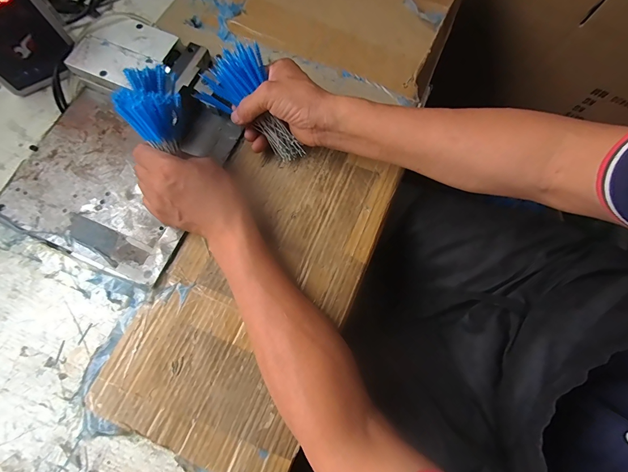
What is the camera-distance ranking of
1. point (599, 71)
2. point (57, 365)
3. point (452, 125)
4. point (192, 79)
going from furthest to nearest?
point (599, 71) > point (192, 79) > point (57, 365) > point (452, 125)

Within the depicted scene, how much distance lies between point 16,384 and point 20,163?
0.27m

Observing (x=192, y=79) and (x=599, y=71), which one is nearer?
(x=192, y=79)

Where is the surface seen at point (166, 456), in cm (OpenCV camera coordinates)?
(-14.8, 22.1, 32.0)

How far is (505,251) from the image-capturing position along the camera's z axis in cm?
43.8

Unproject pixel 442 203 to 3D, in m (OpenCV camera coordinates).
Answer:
(0.185, -0.046, 0.457)

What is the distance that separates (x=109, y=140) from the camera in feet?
1.36

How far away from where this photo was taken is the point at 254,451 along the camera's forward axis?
1.057 ft

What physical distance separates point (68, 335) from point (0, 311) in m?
0.09

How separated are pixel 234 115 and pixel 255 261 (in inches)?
7.01

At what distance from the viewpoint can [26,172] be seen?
1.305 feet

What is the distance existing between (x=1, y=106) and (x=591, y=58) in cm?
100.7

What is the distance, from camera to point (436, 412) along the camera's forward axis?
40.2 cm

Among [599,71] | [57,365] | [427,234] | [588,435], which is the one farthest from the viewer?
[599,71]

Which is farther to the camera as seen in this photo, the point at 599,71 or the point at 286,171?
the point at 599,71

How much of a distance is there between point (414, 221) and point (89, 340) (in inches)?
16.93

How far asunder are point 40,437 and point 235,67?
0.44 metres

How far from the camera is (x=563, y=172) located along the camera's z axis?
0.943 ft

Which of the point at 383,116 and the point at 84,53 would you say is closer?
the point at 383,116

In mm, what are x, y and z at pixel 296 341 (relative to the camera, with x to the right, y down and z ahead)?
(-17, 98, 295)

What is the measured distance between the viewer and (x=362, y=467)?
25.1 centimetres

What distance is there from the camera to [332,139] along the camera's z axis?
359mm

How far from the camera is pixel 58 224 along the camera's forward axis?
0.38 meters
